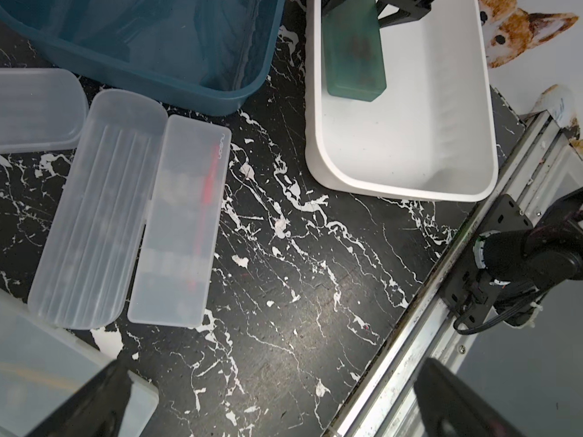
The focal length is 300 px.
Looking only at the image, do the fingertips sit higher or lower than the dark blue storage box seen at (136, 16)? Lower
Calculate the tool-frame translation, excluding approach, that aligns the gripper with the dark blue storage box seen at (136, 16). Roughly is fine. Left: 16 centimeters; up: 12 centimeters
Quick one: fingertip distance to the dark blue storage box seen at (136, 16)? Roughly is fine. 39 centimeters
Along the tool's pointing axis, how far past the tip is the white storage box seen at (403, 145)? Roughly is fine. 34 centimeters
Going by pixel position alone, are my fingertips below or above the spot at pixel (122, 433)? Above
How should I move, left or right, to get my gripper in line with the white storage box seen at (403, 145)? Right
